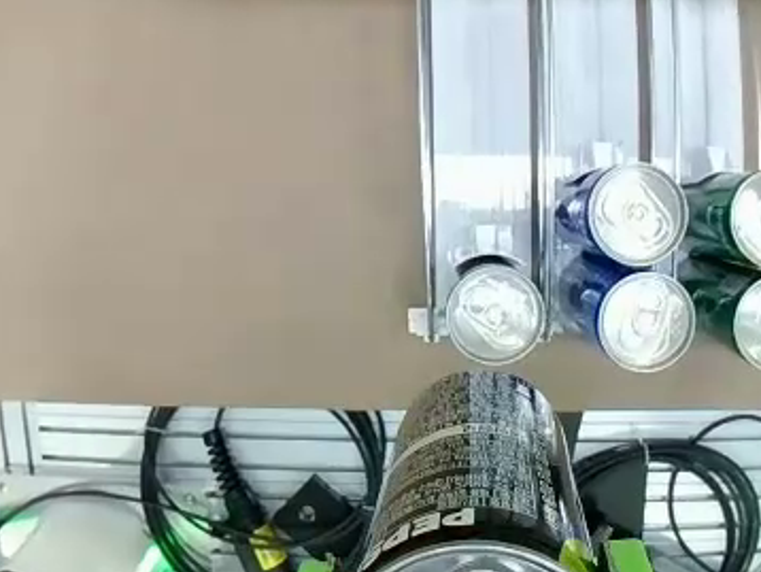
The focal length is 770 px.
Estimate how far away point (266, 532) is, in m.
0.694
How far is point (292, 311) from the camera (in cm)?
52.9
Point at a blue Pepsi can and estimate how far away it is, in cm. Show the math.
Position in the image: (636, 315)
Edge pixels: (612, 358), (635, 270)
Apparent size = sqrt((635 - 612)**2 + (358 - 270)**2) = 91 px
Real size ~ 4.6 cm
Depth = focal length * real size / apparent size = 770 * 4.6 / 91 = 38.9 cm
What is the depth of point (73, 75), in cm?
49.7
